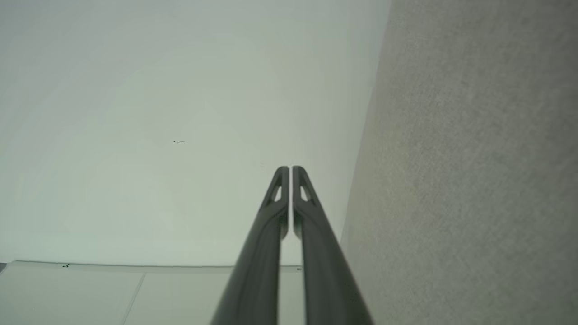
Q: Quick one: depth of the spot at (509, 306) (inches)?
A: 5.0
Q: What's the distance to the spot at (479, 187) from the camera position (inches)?
A: 5.8
Q: Of the spot at (317, 130) and the spot at (363, 167), is the latter farther from the camera? (yes/no)
A: No
Q: what depth is the spot at (53, 48) at
I need it in inches.
A: 19.7
Q: Of the spot at (454, 213) and the spot at (489, 191), which sits deeper in the scene?
A: spot at (454, 213)
Q: Please give distance of the spot at (363, 167) from the spot at (317, 130). I need it in inches.
A: 11.7
